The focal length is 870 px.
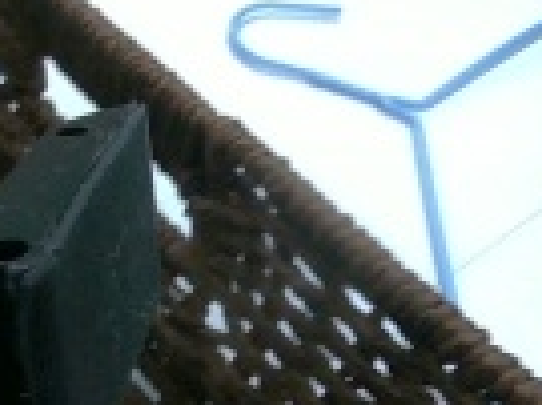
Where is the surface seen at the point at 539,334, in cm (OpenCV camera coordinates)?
(9.9, 4.9, 31.1)

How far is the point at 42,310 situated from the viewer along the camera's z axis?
0.078m

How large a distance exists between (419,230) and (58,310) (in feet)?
0.893

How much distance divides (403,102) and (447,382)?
9.32 inches

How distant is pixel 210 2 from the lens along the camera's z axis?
1.409 feet

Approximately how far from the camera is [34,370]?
78 millimetres

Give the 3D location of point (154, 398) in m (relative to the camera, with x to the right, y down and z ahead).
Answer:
(-0.036, 0.062, 0.275)

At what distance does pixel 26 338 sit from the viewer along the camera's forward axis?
7.7 centimetres

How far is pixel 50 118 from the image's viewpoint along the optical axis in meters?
0.277

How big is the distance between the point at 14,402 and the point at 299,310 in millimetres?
130

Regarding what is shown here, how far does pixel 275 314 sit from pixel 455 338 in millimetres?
60

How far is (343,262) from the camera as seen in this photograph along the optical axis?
18.5cm

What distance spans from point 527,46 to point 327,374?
290mm

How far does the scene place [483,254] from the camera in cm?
33.5

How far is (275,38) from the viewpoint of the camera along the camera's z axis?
416mm

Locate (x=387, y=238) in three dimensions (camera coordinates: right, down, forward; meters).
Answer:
(0.046, 0.014, 0.335)

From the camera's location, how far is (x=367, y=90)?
15.50 inches
